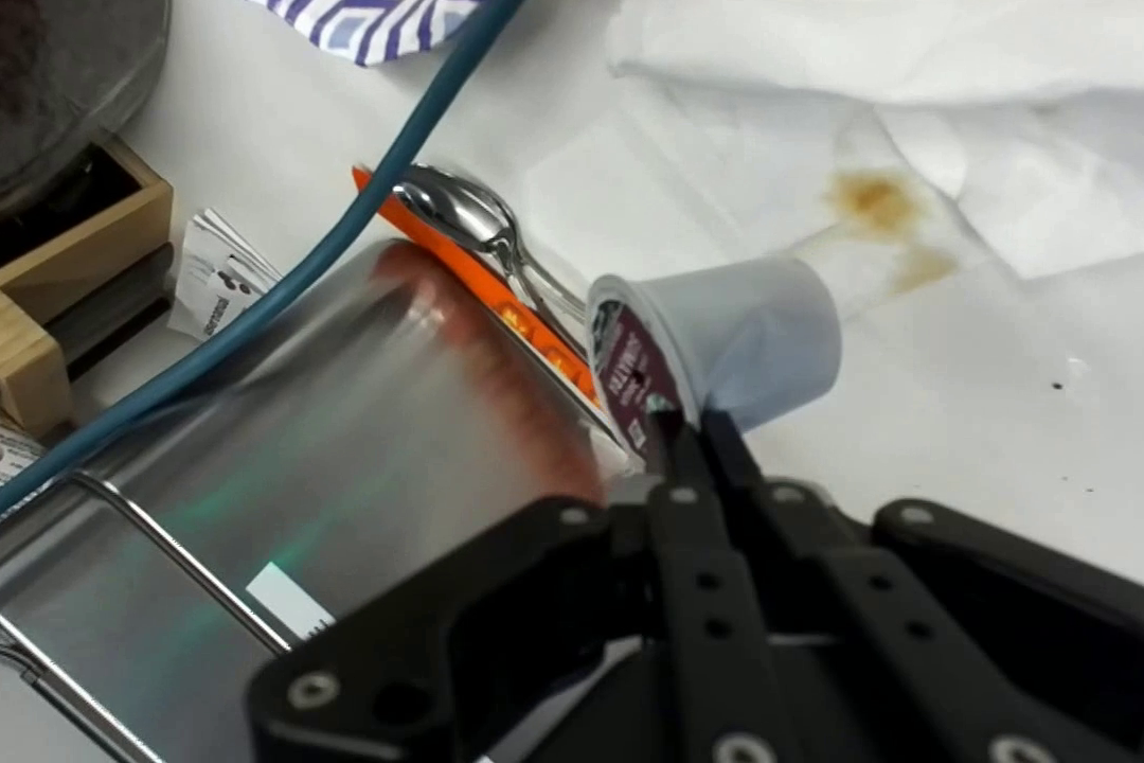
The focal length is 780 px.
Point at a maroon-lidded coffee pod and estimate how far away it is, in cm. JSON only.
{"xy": [716, 337], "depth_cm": 16.7}
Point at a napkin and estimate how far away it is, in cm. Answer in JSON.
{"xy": [1041, 104], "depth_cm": 16.7}
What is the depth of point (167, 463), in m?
0.28
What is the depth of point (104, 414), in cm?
28.3
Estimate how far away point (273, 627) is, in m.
0.26
